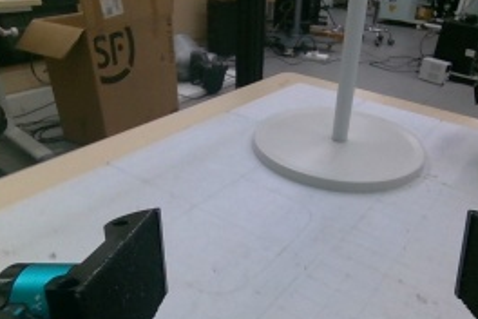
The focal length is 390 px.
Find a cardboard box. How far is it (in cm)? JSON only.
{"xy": [104, 46], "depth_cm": 154.7}
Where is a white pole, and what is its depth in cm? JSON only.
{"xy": [348, 80], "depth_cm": 43.6}
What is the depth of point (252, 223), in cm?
35.2
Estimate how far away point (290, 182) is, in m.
0.414
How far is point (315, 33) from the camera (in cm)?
372.7
